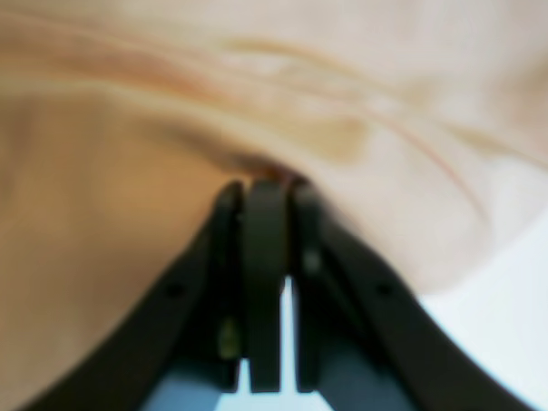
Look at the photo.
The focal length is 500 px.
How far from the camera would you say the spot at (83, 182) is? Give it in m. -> Depth: 0.135 metres.
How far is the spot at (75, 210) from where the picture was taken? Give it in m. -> I'd estimate 0.135 metres.
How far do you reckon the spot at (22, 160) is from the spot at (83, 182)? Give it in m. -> About 0.016 metres, straight-line.
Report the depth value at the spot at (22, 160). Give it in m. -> That's 0.133 metres.
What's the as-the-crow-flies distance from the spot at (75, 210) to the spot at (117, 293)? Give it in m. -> 0.025 metres
